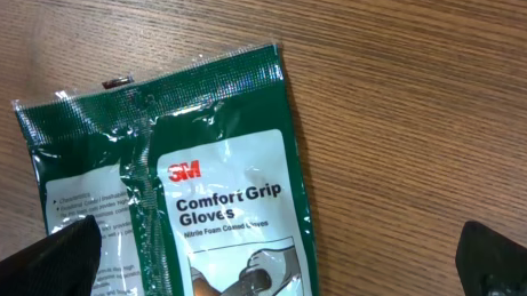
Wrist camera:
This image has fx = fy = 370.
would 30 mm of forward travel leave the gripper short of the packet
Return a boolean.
true
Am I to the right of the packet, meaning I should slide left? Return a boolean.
true
